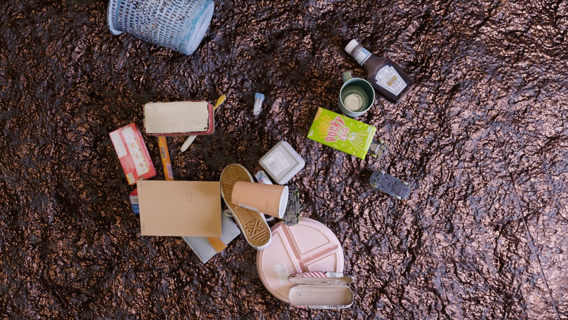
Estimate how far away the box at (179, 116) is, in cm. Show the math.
Edges: (143, 119), (214, 117)
Physical size ≈ 18.0 cm
Size in pixels = √((214 − 143)² + (119 − 117)²) = 71 px
Focal length ≈ 410 px
Depth = focal length × physical size ÷ size in pixels = 410 × 18.0 ÷ 71 = 103.9 cm
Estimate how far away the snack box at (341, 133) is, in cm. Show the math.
Edges: (313, 121), (370, 143)
Physical size ≈ 15.6 cm
Size in pixels = √((370 − 313)² + (143 − 121)²) = 61 px
Depth = focal length × physical size ÷ size in pixels = 410 × 15.6 ÷ 61 = 104.9 cm
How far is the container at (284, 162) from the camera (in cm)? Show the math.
Edges: (269, 175), (295, 150)
Physical size ≈ 8.9 cm
Size in pixels = √((295 − 269)² + (175 − 150)²) = 36 px
Depth = focal length × physical size ÷ size in pixels = 410 × 8.9 ÷ 36 = 101.4 cm
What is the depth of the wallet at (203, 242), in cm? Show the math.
Edges: (192, 250), (231, 219)
Physical size ≈ 12.9 cm
Size in pixels = √((231 − 192)² + (250 − 219)²) = 50 px
Depth = focal length × physical size ÷ size in pixels = 410 × 12.9 ÷ 50 = 105.8 cm
